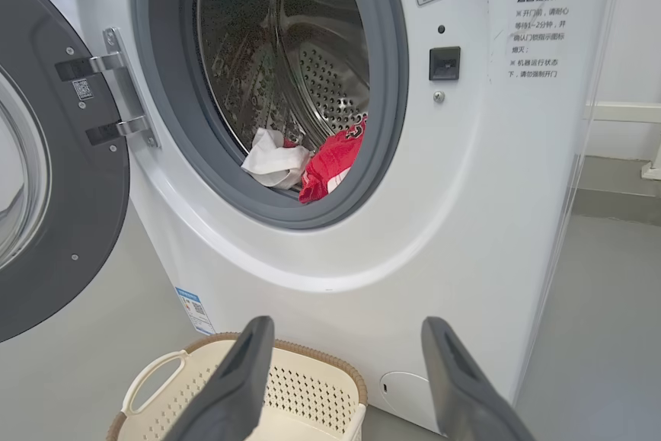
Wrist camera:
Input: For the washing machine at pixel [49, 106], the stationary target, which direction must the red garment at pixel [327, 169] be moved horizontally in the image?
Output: left
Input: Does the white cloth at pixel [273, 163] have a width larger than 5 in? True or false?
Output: false
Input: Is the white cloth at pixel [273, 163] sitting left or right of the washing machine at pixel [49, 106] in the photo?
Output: right
